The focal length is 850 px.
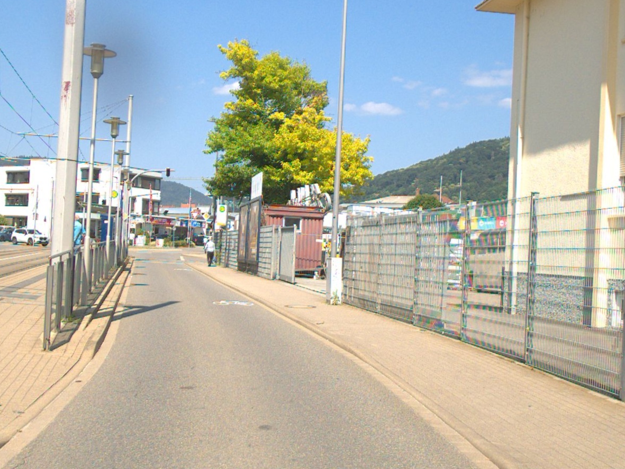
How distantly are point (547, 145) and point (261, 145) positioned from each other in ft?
110

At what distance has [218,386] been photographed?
893cm

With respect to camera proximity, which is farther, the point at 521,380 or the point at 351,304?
the point at 351,304

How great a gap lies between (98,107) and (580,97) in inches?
384

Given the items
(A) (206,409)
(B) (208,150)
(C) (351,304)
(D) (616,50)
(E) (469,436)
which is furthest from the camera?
(B) (208,150)

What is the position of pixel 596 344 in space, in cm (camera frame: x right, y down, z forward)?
(303, 112, 929)

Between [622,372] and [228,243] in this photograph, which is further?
[228,243]

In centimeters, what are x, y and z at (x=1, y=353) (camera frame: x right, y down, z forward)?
(-373, 136, 1009)

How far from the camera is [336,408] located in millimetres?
8048

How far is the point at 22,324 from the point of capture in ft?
40.0

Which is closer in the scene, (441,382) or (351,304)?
(441,382)

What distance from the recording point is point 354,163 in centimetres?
5216

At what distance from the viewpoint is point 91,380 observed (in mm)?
9032

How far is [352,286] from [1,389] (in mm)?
13442

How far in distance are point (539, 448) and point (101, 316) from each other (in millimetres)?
10007

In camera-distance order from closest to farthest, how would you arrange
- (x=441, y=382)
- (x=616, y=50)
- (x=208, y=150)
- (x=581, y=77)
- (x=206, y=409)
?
(x=206, y=409)
(x=441, y=382)
(x=616, y=50)
(x=581, y=77)
(x=208, y=150)

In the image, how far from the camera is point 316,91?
192 feet

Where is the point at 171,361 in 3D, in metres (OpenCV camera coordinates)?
(-1.77, 1.52, 10.65)

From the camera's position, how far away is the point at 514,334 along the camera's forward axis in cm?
1158

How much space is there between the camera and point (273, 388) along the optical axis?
888cm

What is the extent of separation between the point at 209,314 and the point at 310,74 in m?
43.1

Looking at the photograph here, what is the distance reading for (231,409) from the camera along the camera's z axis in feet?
25.4

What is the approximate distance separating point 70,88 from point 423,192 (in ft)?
177
